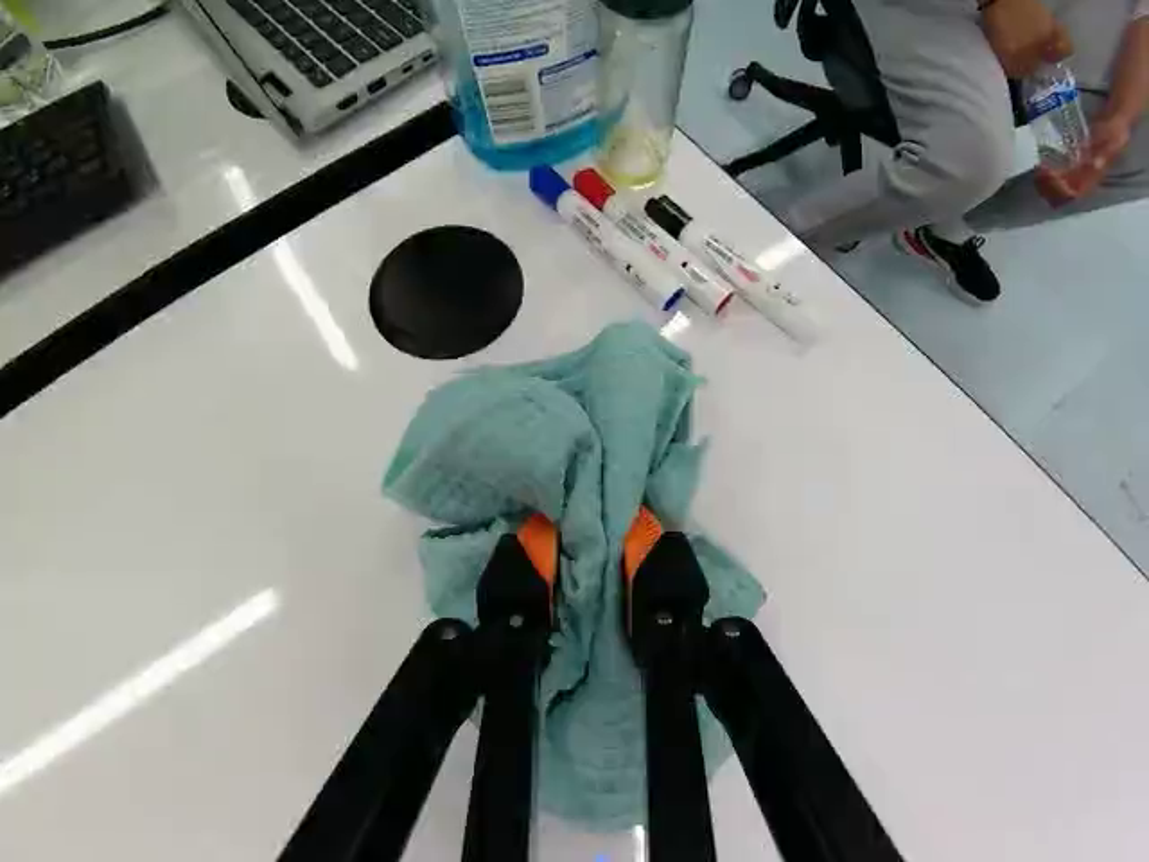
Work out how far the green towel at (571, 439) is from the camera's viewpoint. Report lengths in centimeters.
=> I'd estimate 13.0 cm.
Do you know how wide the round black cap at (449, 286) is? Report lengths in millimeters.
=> My estimate is 89 mm.
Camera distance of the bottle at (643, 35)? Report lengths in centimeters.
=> It's roughly 19.1 cm from the lens.
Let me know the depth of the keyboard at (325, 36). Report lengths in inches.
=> About 10.9 in from the camera.
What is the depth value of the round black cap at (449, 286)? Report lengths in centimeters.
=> I'd say 25.1 cm.
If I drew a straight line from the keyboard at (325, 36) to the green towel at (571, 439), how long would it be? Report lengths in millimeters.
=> Somewhere around 354 mm.
